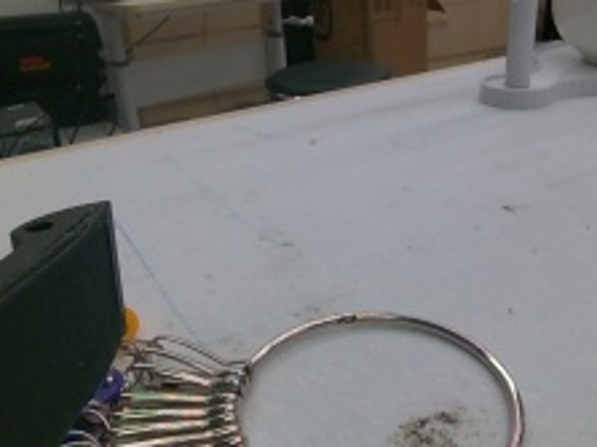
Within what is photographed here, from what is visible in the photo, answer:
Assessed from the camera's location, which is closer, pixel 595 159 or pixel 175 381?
pixel 175 381

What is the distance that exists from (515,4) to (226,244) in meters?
0.30

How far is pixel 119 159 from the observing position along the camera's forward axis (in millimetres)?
399

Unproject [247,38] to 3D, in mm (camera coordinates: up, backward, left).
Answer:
(659, -2058, 178)

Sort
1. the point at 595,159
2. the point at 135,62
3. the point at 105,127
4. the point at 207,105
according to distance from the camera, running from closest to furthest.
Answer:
the point at 595,159, the point at 135,62, the point at 105,127, the point at 207,105

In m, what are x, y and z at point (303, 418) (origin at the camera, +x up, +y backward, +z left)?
(-0.059, -0.180, -0.002)

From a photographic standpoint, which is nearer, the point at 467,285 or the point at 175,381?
the point at 175,381

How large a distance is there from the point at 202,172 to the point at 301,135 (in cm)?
8.6

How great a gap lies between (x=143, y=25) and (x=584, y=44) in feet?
5.42

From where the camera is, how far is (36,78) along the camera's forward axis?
78.70 inches

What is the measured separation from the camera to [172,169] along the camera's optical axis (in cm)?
37.5

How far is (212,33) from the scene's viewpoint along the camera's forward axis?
1.99 meters

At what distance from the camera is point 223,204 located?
1.059ft

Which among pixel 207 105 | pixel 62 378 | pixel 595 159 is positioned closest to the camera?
pixel 62 378

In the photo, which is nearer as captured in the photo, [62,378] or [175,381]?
[62,378]

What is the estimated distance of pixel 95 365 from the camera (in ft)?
0.28

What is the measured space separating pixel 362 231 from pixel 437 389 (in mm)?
111

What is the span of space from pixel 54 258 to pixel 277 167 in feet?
0.96

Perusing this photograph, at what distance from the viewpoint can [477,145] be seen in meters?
0.38

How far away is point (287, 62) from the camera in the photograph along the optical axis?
253.4cm

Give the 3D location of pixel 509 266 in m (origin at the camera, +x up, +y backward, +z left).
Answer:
(-0.018, -0.246, -0.091)

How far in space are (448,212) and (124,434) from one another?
0.19m

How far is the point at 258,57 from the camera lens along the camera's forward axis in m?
2.10
